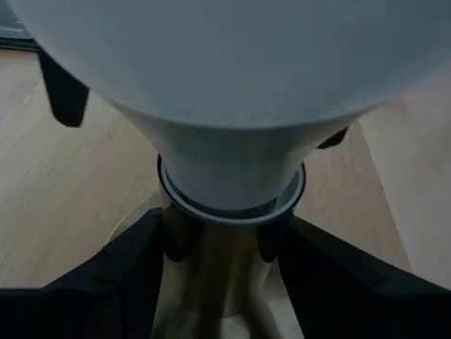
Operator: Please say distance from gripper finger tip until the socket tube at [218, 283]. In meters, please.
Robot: Distance is 0.022 meters.
